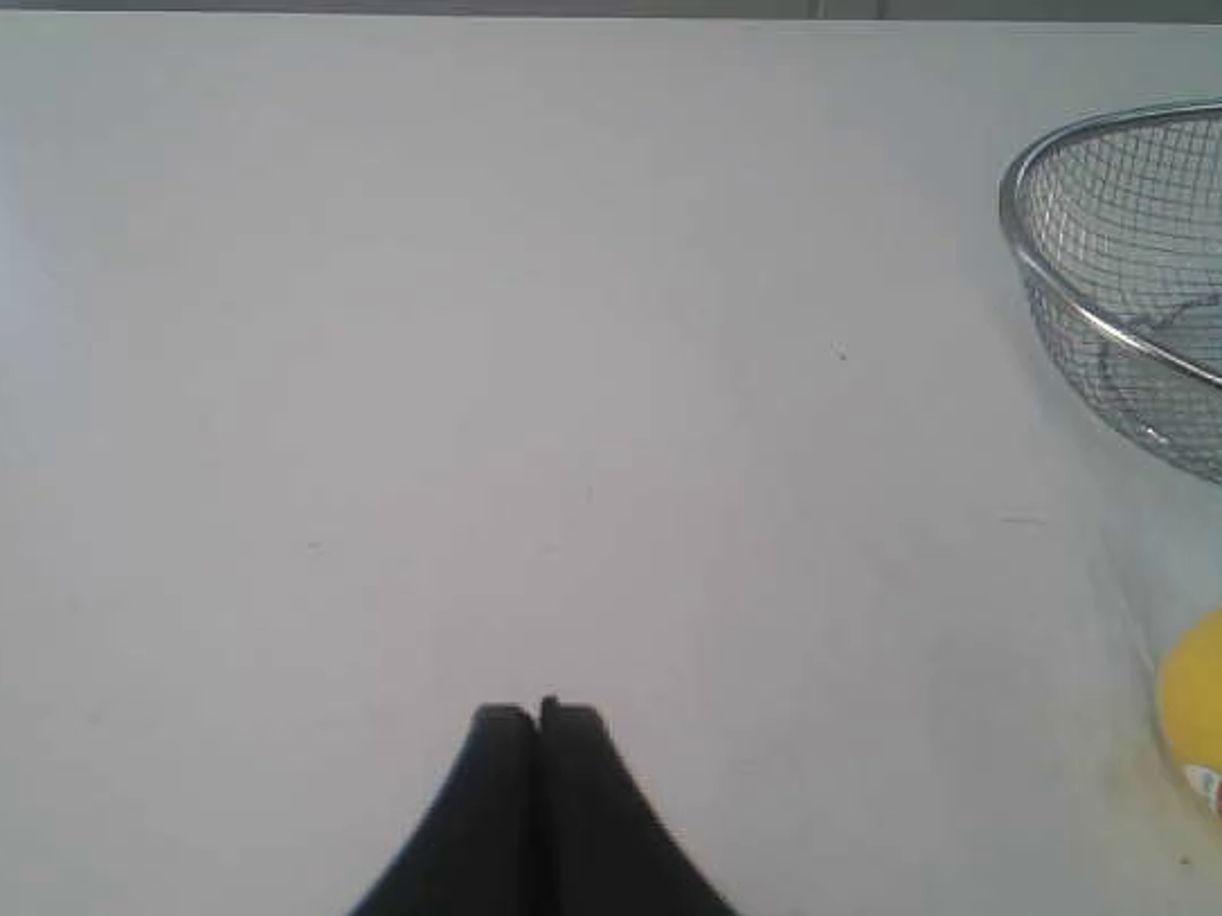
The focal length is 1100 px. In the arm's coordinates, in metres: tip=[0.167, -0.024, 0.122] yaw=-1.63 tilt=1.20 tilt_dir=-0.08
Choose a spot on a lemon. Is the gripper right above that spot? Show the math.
Lemon: at (1211, 705)
Where the gripper would land: below the picture
Offset right in the picture: about 0.158 m
Offset up in the picture: about 0.087 m
Picture right, in the arm's axes = (cos(yaw), sin(yaw)) = (cos(-1.63), sin(-1.63)) = (-0.059, -0.998)
Picture up, in the arm's axes = (-sin(yaw), cos(yaw)) = (0.998, -0.059)
Move = offset right * picture right + offset up * picture up = 0.158 * (-0.059, -0.998) + 0.087 * (0.998, -0.059) = (0.078, -0.163) m
New position = tip + move = (0.167, -0.024) + (0.078, -0.163) = (0.245, -0.187) m
Distance to move = sqrt(0.078^2 + (-0.163)^2) = 0.181 m
Lined up (within 0.02 m)? 0.181 >= 0.02, so no
